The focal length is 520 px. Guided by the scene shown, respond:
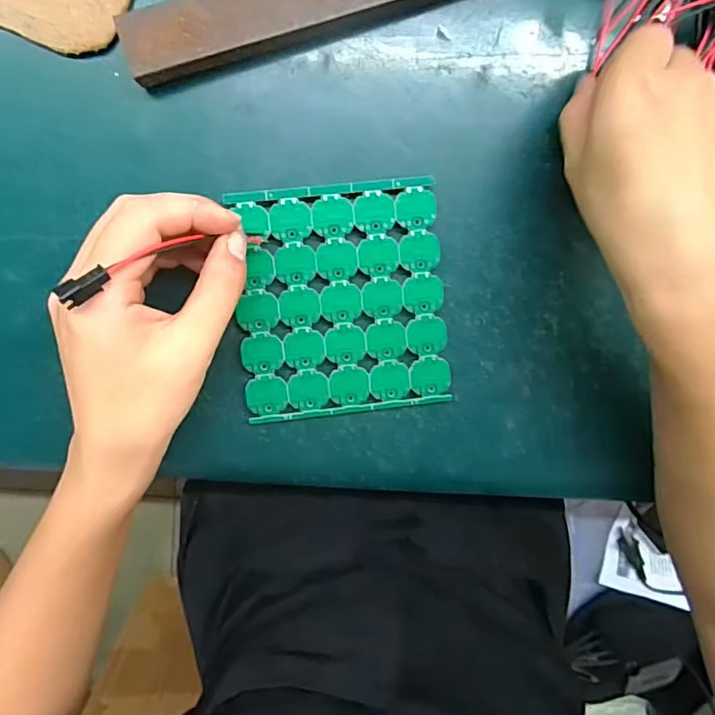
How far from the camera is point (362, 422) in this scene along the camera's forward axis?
29.3cm

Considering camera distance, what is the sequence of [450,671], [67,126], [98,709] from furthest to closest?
[98,709]
[450,671]
[67,126]

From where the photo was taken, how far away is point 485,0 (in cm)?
25.1

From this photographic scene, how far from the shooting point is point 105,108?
24.4 centimetres

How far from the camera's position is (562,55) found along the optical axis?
26.1 cm

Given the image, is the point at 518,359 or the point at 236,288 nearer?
the point at 236,288

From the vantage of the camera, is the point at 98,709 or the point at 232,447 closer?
the point at 232,447

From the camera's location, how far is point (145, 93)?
0.803ft

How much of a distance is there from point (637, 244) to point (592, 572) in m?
0.661

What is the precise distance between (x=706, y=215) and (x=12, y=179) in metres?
0.313

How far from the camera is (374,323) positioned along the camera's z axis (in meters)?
0.275

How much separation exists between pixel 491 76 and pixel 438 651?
31.3 cm

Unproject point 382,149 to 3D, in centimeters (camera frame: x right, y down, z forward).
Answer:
(1.3, -11.0, 26.1)

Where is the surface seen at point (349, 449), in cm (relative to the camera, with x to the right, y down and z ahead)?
(-0.5, 4.8, 29.6)

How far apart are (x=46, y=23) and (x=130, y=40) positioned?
0.154 ft

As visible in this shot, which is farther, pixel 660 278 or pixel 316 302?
pixel 316 302

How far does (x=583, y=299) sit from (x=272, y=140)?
19.1cm

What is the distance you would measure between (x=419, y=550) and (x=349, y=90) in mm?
317

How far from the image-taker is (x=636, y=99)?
0.666 feet

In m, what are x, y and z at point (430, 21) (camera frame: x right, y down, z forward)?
(0.037, -0.175, 0.251)

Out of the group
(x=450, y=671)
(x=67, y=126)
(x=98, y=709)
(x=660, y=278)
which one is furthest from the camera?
(x=98, y=709)

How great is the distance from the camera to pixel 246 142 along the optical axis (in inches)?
10.05

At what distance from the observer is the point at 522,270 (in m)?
0.286
